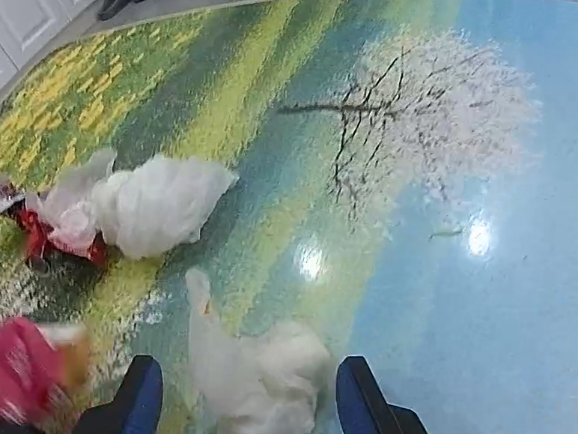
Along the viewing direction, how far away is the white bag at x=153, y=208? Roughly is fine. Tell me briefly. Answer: I'd say 7 inches.
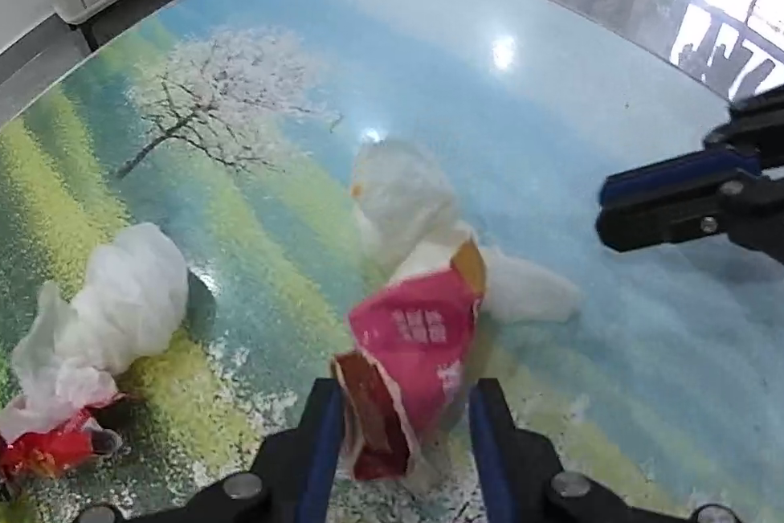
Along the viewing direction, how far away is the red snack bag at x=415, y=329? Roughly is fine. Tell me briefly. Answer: I'd say 5 inches.
